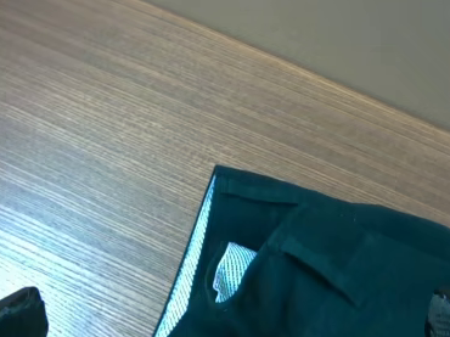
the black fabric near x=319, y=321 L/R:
Right.
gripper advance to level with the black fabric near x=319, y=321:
0.091m.
